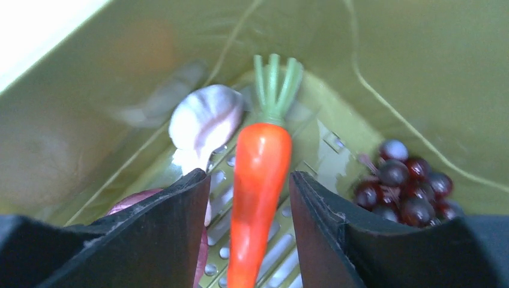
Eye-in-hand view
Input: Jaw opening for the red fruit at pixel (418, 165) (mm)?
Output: about 17 mm
